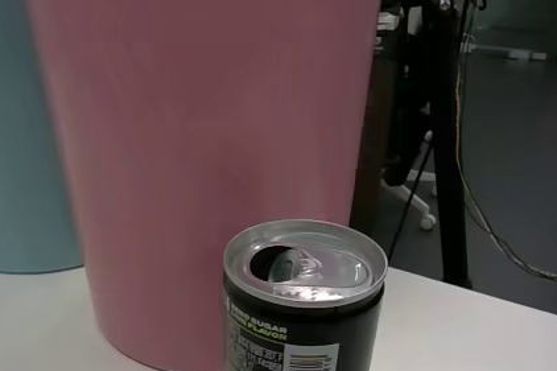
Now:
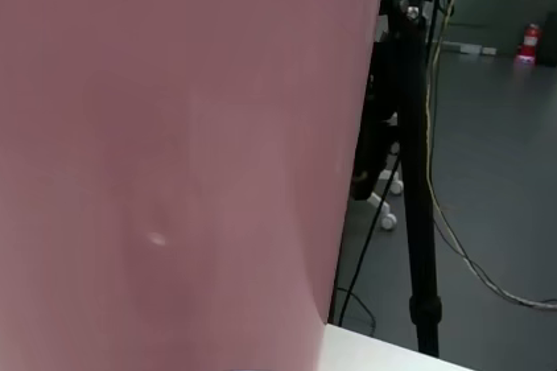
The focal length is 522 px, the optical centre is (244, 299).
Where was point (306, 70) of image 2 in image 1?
[328, 6]
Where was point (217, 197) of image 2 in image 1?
[266, 93]
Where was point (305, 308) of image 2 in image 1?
[328, 199]
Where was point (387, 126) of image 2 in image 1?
[421, 114]
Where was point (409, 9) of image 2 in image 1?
[441, 2]
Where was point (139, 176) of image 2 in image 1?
[216, 74]
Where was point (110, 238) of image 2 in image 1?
[194, 120]
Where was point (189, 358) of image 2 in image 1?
[242, 221]
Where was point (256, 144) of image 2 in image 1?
[293, 56]
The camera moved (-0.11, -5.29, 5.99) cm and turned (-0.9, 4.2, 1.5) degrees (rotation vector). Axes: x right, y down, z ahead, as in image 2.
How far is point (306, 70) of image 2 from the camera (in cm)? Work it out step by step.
Same point in image 1: (328, 6)
Lens distortion: small
Corrected for the turn = (328, 6) rotated by (0.9, -4.2, -1.5) degrees = (282, -4)
Shift in y = -4 - 70 = -74 px
Pixels from centre = -4 - 299 = -303 px
Depth = (focal length * move down - pixels from centre * move ahead) / shift = (522 * (-5.29) - (-303) * 5.99) / (-74) = (-2761.38 - (-1814.97)) / (-74) = -946.41 / (-74) = 12.8 cm
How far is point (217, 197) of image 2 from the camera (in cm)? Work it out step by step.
Same point in image 1: (266, 93)
Lens distortion: small
Corrected for the turn = (266, 93) rotated by (0.9, -4.2, -1.5) degrees = (222, 83)
Shift in y = 83 - 197 = -114 px
Pixels from centre = 83 - 299 = -216 px
Depth = (focal length * move down - pixels from centre * move ahead) / shift = (522 * (-5.29) - (-216) * 5.99) / (-114) = (-2761.38 - (-1293.84)) / (-114) = -1467.54 / (-114) = 12.9 cm
